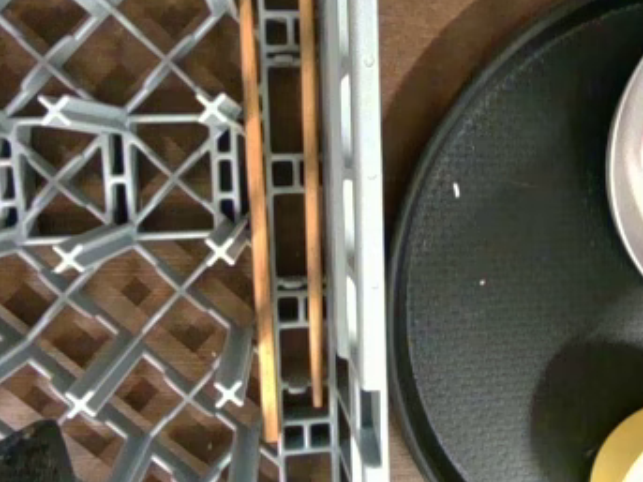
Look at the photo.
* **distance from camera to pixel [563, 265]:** 32.6 cm
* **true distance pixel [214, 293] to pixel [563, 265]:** 18.8 cm
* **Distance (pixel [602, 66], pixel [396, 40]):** 11.3 cm
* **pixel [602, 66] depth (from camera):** 31.3 cm
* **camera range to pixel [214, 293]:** 31.9 cm
